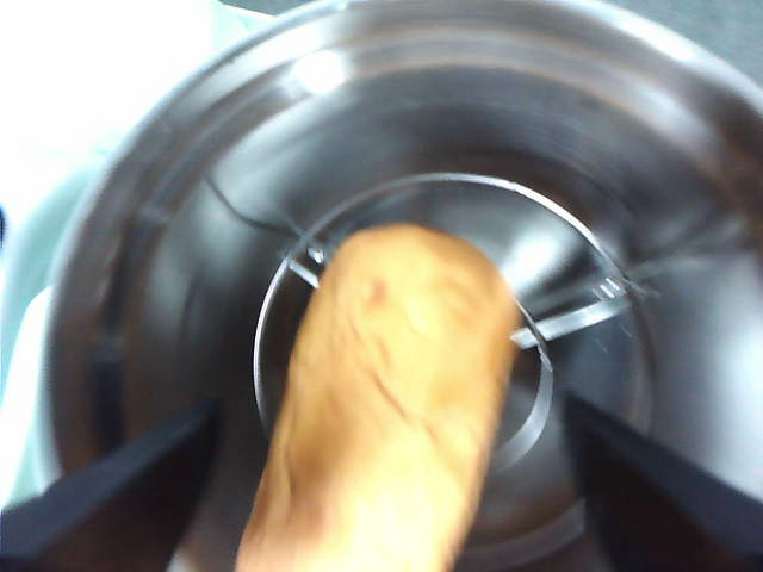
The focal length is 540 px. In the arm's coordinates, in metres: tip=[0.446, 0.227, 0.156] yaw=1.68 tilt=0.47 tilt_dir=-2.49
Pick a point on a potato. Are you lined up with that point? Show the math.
Potato: pixel (401, 362)
Where the gripper would land: (395, 413)
Offset right in the image ≈ 0.006 m
Offset up in the image ≈ 0.014 m
Image right, in the arm's axes = (cos(yaw), sin(yaw)) = (cos(1.68), sin(1.68)) = (-0.109, 0.994)
Image up, in the arm's axes = (-sin(yaw), cos(yaw)) = (-0.994, -0.109)
Move = offset right * image right + offset up * image up = 0.006 * (-0.109, 0.994) + 0.014 * (-0.994, -0.109) = (-0.015, 0.004) m
New position = tip + move = (0.446, 0.227) + (-0.015, 0.004) = (0.431, 0.231) m
Distance to move = sqrt((-0.015)^2 + 0.004^2) = 0.016 m
Lined up (within 0.02 m)? 0.016 < 0.02, so yes
